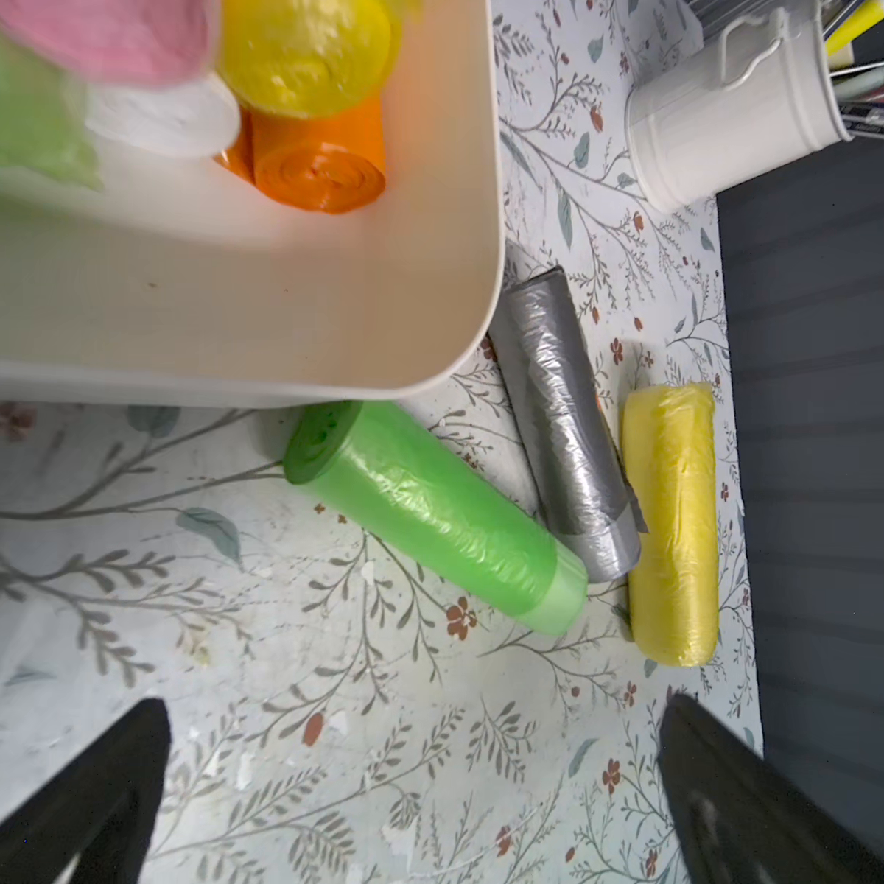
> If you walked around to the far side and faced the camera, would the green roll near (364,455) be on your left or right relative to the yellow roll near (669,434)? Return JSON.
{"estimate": "right"}
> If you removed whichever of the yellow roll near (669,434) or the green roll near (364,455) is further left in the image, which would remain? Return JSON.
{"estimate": "the yellow roll"}
